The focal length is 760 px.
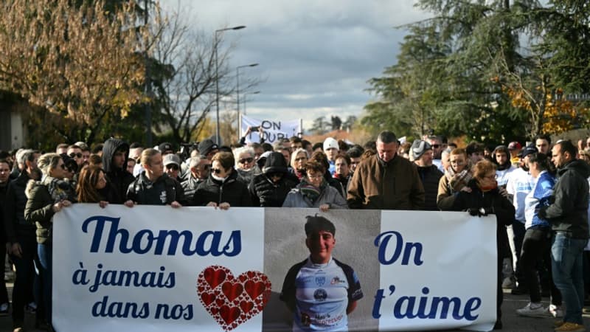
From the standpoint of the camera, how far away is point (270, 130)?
21625mm

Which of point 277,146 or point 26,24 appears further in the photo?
point 26,24

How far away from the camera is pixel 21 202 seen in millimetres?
8281

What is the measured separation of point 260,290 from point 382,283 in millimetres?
1196

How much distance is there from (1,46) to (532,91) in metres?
23.4

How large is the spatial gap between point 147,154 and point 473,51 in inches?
1266

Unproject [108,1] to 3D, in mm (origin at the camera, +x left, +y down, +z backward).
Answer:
(7944, -7004, -32469)

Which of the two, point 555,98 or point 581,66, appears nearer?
point 581,66

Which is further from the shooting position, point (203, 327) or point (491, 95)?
point (491, 95)

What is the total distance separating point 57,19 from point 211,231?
19.1 metres

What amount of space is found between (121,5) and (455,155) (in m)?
24.9

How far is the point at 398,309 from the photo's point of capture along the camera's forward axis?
747 cm

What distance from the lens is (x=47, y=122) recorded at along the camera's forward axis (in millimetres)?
27266

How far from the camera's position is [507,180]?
1128 centimetres

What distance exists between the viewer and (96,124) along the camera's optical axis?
2511 centimetres

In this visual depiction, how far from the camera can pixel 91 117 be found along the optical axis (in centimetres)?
2512

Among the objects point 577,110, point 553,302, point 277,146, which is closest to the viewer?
point 553,302

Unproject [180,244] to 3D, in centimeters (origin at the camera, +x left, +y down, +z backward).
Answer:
(112, 77, -748)

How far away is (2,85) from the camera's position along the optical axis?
24203mm

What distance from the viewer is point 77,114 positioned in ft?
79.5

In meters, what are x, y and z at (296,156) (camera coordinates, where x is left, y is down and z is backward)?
(-0.01, -0.11, -9.20)

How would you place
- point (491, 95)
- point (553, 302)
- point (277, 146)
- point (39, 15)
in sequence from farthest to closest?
point (491, 95) → point (39, 15) → point (277, 146) → point (553, 302)

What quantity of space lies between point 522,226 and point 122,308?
5.69 m
